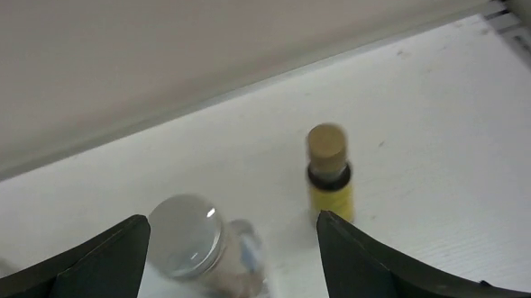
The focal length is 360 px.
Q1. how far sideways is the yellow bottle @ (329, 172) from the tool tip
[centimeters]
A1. right: 7

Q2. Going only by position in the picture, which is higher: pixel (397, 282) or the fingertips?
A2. The fingertips.

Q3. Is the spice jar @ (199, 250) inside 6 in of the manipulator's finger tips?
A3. Yes.

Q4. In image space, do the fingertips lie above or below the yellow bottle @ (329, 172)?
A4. Below.

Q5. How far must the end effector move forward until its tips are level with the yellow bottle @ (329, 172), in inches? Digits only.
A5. 4

